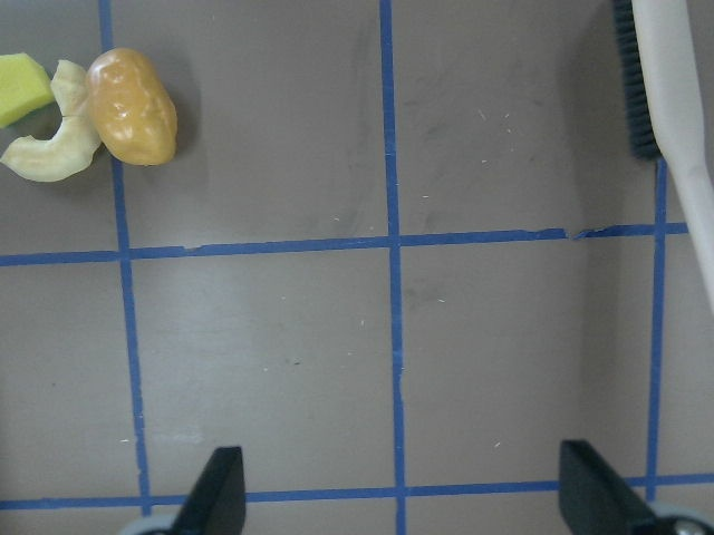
Q: Find the distance between the brush handle @ (x=665, y=44) and the camera. Tell me briefly.
A: About 15.5 inches.
Q: Report the horizontal and vertical correction that brings the gripper in line with the brush handle @ (x=665, y=44). Tell me briefly.
A: About 8.6 inches right and 8.1 inches up.
